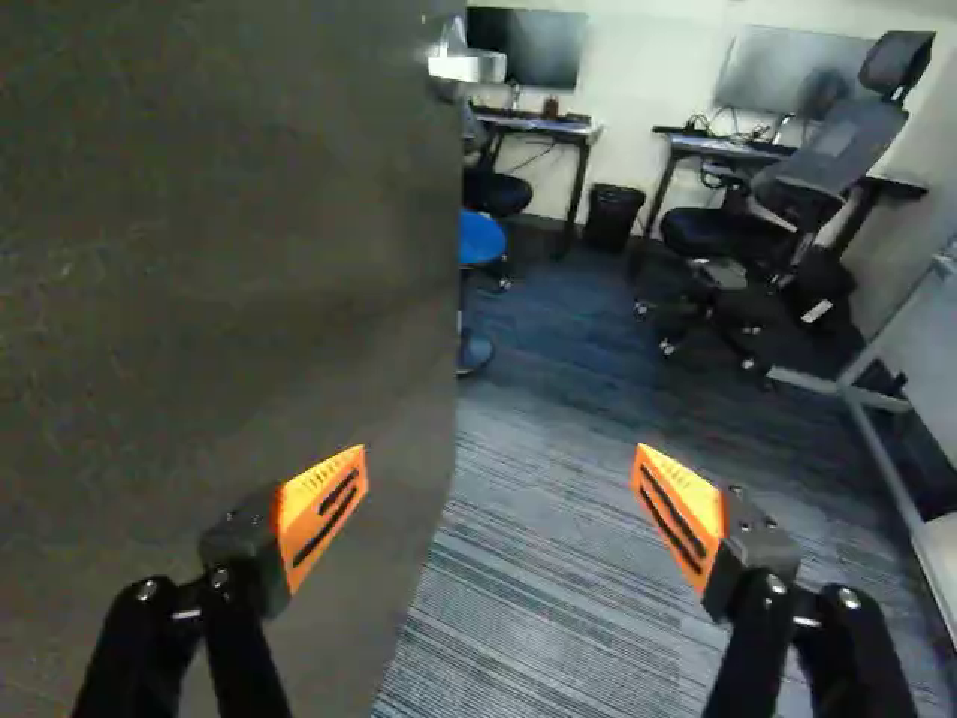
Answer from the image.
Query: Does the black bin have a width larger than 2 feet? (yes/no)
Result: No.
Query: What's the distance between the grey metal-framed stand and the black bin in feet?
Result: Close to 6.2 feet.
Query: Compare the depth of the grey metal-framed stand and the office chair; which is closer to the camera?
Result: The grey metal-framed stand is in front.
